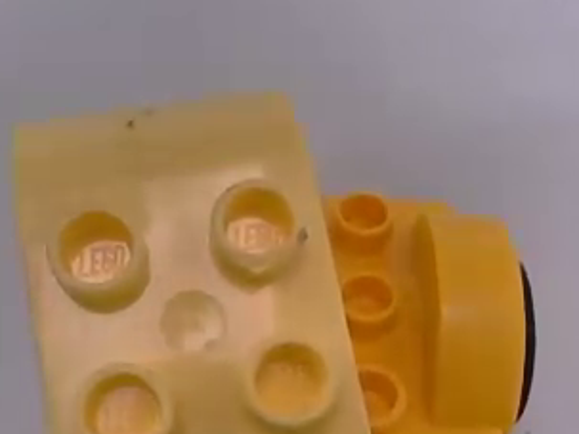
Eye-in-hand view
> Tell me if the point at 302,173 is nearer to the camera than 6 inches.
Yes
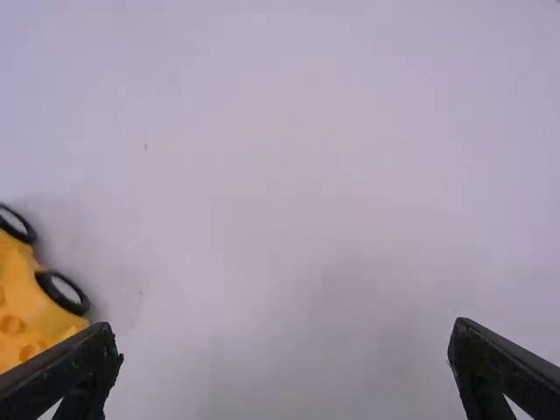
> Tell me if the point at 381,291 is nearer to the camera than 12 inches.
Yes
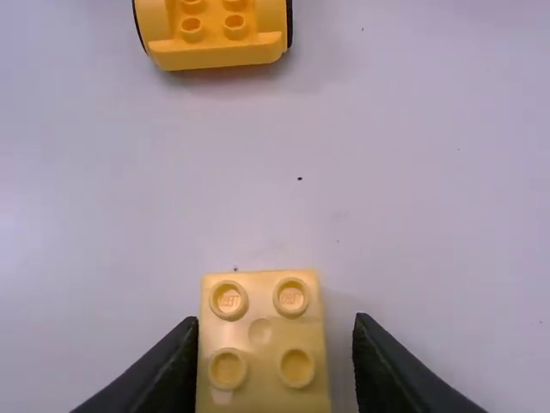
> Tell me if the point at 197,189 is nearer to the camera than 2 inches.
No
